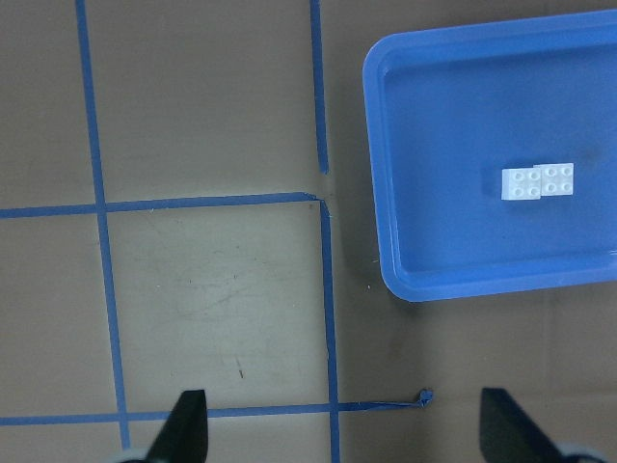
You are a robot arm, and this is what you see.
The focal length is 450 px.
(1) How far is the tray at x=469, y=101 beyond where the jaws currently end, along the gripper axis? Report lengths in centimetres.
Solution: 33 cm
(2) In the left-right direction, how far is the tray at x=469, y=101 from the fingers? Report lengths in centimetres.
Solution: 15 cm right
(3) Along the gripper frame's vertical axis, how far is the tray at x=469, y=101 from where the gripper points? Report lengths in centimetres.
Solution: 16 cm up
